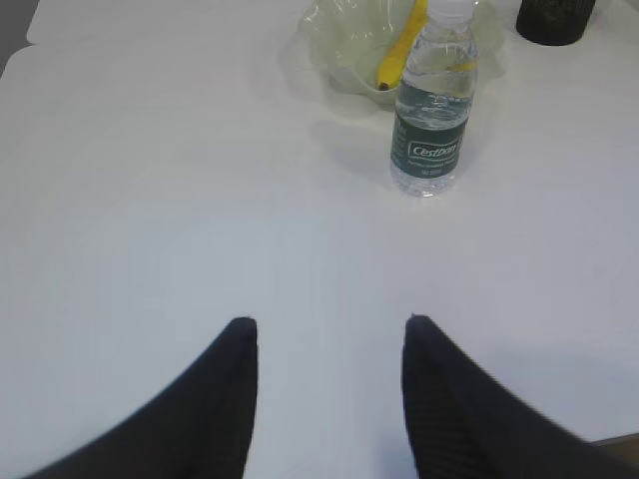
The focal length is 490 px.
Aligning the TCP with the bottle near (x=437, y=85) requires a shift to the right.
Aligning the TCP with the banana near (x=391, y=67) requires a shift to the right.
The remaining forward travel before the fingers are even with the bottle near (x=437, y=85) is 27 cm.
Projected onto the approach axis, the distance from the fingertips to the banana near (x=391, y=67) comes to 43 cm.
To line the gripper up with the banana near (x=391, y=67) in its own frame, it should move 7 cm right and 4 cm up.
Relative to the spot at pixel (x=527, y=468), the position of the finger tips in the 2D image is higher.
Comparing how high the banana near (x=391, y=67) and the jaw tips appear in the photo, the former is higher.
